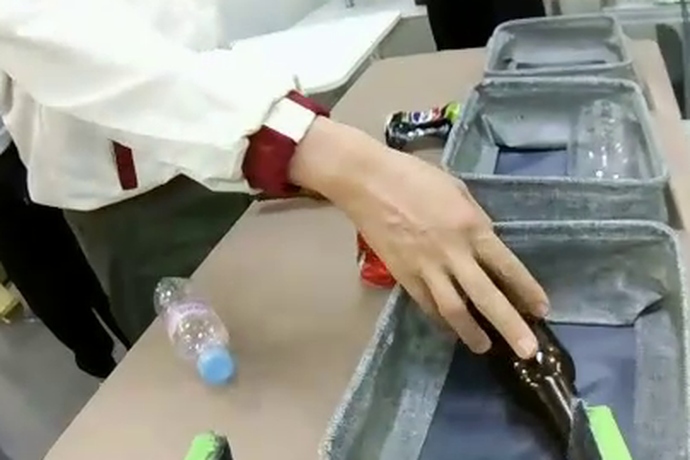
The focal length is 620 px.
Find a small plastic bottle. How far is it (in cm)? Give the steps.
Position in the image: (197, 330)
Endpoints: (171, 342), (219, 319)
Span in pixels = √((219 - 171)² + (342 - 319)²) = 53 px
Real span ≈ 5.2 cm
Depth = focal length · real span / span in pixels = 620 · 5.2 / 53 = 60.8 cm
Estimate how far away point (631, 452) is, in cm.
37.7
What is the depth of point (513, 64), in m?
1.001
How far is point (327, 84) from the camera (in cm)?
129.3
